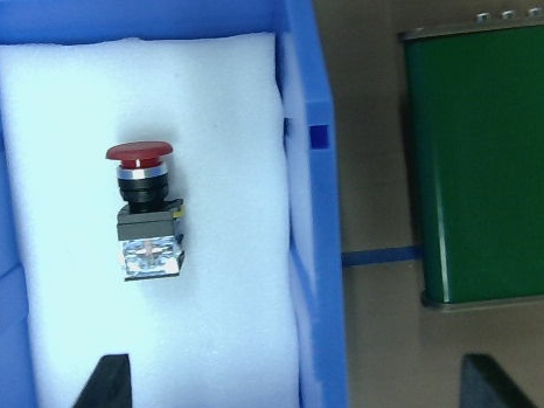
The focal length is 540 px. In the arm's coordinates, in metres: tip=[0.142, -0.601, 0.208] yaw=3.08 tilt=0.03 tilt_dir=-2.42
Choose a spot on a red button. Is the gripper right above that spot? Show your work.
Red button: at (140, 153)
Spot straight below the gripper: (274, 237)
Gap right in the picture ~ -0.074 m
Gap up in the picture ~ 0.057 m
Picture right, in the arm's axes = (cos(yaw), sin(yaw)) = (cos(3.08), sin(3.08)) = (-0.998, 0.062)
Picture up, in the arm's axes = (-sin(yaw), cos(yaw)) = (-0.062, -0.998)
Move = gap right * picture right + gap up * picture up = -0.074 * (-0.998, 0.062) + 0.057 * (-0.062, -0.998) = (0.070, -0.061) m
Goal = tip + move = (0.142, -0.601) + (0.070, -0.061) = (0.212, -0.662) m
Length of the move = sqrt(0.070**2 + (-0.061)**2) = 0.093 m
Lined up (within 0.02 m)? 0.093 >= 0.02, so no
